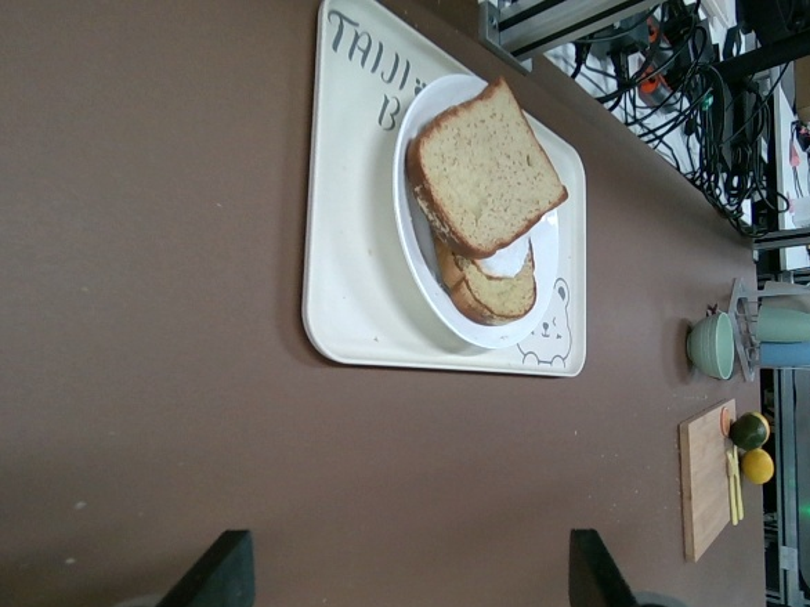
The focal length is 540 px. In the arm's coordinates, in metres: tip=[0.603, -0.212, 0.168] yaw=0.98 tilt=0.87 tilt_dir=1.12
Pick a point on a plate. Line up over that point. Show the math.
Plate: pixel (415, 263)
Where the gripper would land: (173, 465)
Error right in the picture ≈ 0.170 m
Error up in the picture ≈ 0.122 m
Picture right, in the arm's axes = (cos(yaw), sin(yaw)) = (cos(0.98), sin(0.98)) = (0.557, 0.830)
Picture up, in the arm's axes = (-sin(yaw), cos(yaw)) = (-0.830, 0.557)
Move = error right × picture right + error up × picture up = 0.170 × (0.557, 0.830) + 0.122 × (-0.830, 0.557) = (-0.007, 0.209) m
New position = tip + move = (0.603, -0.212) + (-0.007, 0.209) = (0.596, -0.003) m
Distance to move = √((-0.007)² + 0.209²) = 0.209 m
Lined up before the move (within 0.02 m)? 0.209 ≥ 0.02, so no
